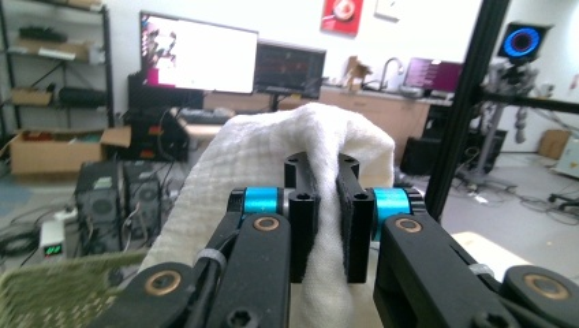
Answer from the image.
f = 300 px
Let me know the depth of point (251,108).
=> 2.16 m.
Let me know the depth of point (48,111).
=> 2.51 m.
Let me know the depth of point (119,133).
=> 2.42 m.
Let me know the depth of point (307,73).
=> 1.96 m.
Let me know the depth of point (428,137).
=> 3.54 m.
